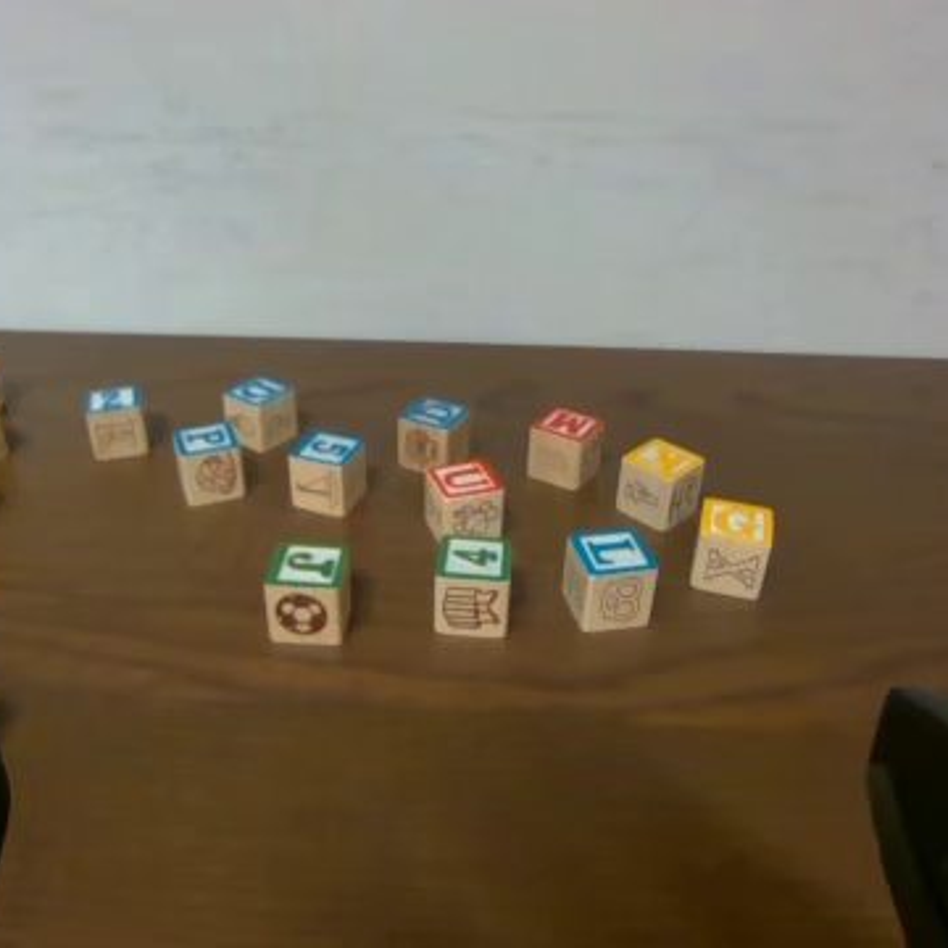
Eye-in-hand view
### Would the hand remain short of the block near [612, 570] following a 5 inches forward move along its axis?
yes

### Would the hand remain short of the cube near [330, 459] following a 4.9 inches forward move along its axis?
yes

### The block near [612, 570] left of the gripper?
no

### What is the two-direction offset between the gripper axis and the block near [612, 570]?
To line the gripper up with the block near [612, 570] in its own frame, it should move 3.0 inches to the right and 4.3 inches down.

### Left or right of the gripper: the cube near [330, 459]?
With the gripper as reference, the cube near [330, 459] sits to the left.

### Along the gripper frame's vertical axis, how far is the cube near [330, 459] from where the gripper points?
The gripper's vertical error to the cube near [330, 459], expressed in its own frame, is 3.9 inches down.

